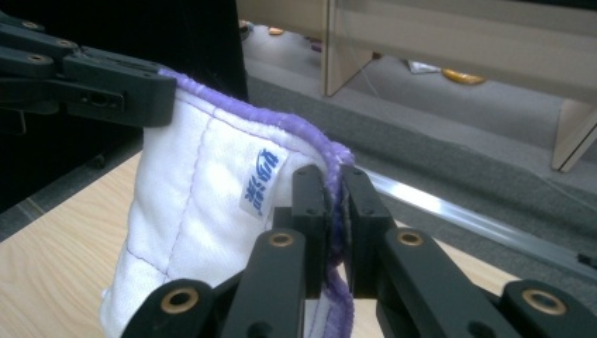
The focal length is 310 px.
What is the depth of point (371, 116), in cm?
164.0
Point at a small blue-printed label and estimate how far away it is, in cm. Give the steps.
Position in the image: (255, 200)
Opposite edges: (252, 214), (271, 150)
Span in the image = √((271 - 252)² + (214 - 150)²) = 67 px
Physical span ≈ 2.7 cm
Depth = focal length × physical span / span in the image = 310 × 2.7 / 67 = 12.5 cm
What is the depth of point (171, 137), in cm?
14.4
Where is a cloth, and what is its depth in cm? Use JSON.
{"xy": [223, 158], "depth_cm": 12.9}
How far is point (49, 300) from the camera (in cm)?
37.7
